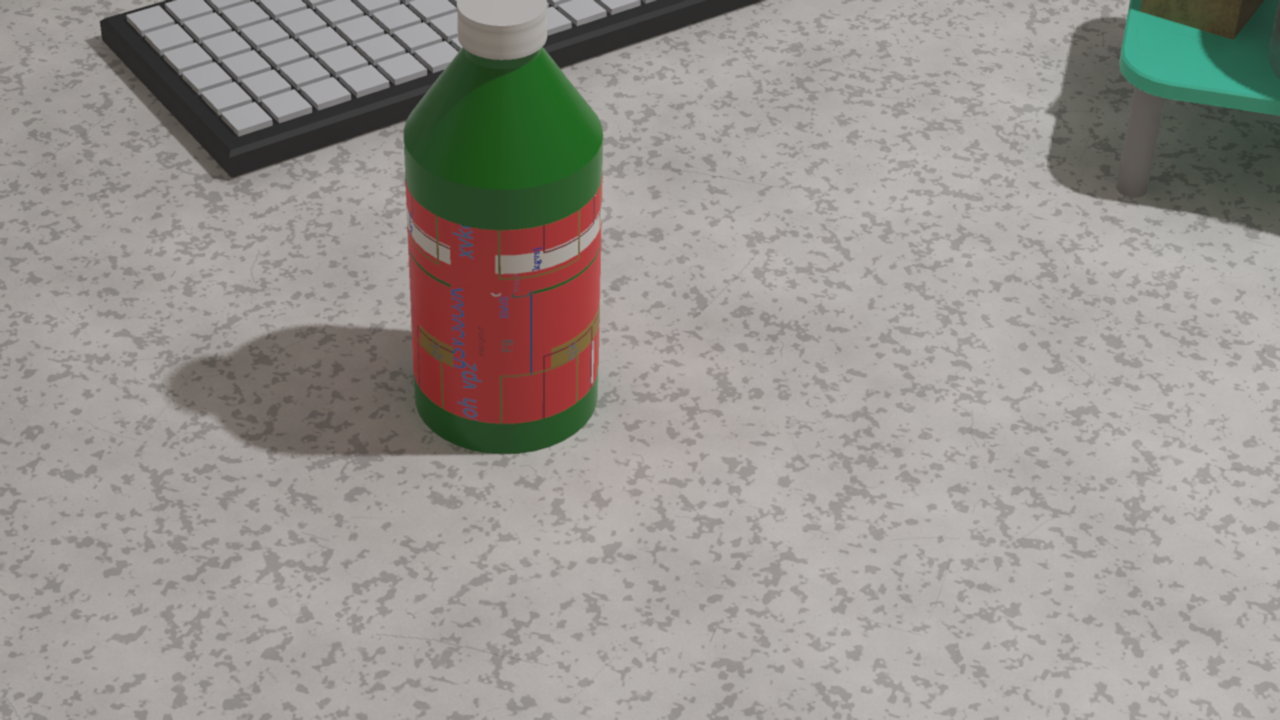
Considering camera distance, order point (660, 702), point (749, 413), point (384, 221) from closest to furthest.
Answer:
point (660, 702) → point (749, 413) → point (384, 221)

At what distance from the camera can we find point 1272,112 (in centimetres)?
95.7

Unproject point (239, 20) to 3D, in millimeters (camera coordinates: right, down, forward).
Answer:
(-181, -153, 1067)

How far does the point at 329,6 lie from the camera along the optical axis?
1.079 m

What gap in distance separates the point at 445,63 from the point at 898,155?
0.204m

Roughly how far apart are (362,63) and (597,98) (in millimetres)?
105

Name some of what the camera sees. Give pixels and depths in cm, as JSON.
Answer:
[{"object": "bottle", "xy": [504, 239], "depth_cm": 80.6}]

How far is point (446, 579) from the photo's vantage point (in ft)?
2.678

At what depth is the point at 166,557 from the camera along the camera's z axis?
0.821m

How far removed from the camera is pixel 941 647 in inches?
31.39

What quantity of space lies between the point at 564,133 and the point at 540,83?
1.9 centimetres

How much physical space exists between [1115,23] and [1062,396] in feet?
0.935

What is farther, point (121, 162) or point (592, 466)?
point (121, 162)

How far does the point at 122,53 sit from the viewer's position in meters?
1.061

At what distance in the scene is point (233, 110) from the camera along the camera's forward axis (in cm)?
101.0

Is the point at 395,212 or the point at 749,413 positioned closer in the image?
the point at 749,413

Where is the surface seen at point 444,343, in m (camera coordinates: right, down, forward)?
(-0.070, -0.006, 0.843)

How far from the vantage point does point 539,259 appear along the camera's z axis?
815 millimetres
